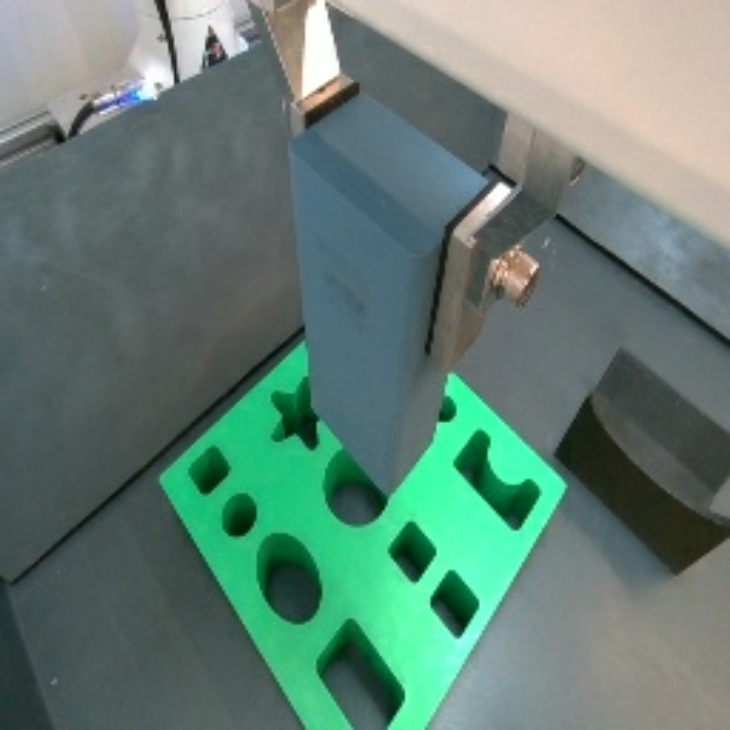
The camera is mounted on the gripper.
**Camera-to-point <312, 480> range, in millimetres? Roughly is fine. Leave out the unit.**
348

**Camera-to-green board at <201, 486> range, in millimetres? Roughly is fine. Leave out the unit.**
371

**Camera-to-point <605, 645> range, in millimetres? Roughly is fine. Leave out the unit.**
343

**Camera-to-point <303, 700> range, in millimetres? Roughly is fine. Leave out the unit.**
279

